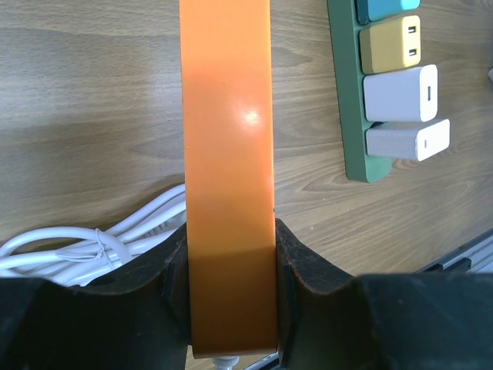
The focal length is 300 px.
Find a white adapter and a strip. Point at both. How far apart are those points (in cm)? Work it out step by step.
White adapter: at (403, 95), depth ≈ 26.4 cm
Strip: at (225, 34), depth ≈ 10.0 cm
Gap across the image ≈ 14.8 cm
Depth gap = 26.4 − 10.0 = 16.4 cm
Distance = √(gap across the image² + depth gap²) = √(14.8² + 16.4²) = 22.1 cm
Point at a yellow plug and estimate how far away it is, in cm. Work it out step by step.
Position in the image: (390, 42)
Opposite edges: (387, 21), (395, 69)
Size in the image = √((395 − 387)² + (69 − 21)²) = 49 px
Physical size ≈ 4.0 cm
Distance from the camera = focal length × physical size / size in the image = 300 × 4.0 / 49 = 24.5 cm
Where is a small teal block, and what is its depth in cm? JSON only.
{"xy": [372, 11], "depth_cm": 26.0}
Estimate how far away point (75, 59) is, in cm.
19.4
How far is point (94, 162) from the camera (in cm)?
21.0
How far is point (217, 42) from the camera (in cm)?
10.0
